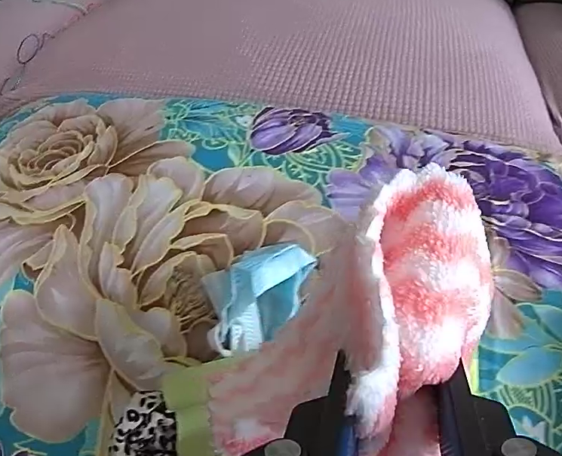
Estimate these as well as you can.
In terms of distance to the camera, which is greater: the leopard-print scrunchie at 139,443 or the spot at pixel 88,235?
the spot at pixel 88,235
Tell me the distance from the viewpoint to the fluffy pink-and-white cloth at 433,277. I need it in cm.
10.5 centimetres
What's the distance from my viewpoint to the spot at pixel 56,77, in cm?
54.2 centimetres
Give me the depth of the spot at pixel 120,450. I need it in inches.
7.7 inches
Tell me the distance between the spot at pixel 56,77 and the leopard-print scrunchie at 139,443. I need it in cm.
50.9 centimetres
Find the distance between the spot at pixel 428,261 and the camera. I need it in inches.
4.2 inches
